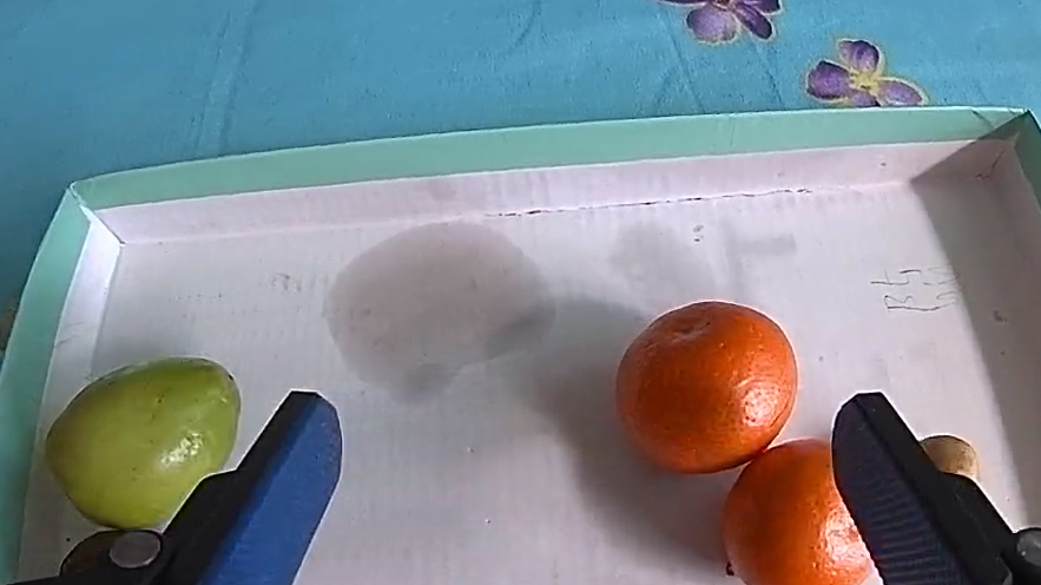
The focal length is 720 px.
Placing cropped thumbnails of the green fruit at (143,432) and the mandarin at (705,385) side by side in their original left-to-right order, which would be at the left end, the mandarin at (705,385) or the green fruit at (143,432)?
=> the green fruit
Which side edge of the image is the green fruit at (143,432) not nearer to than the mandarin at (705,385), left or right?
=> right
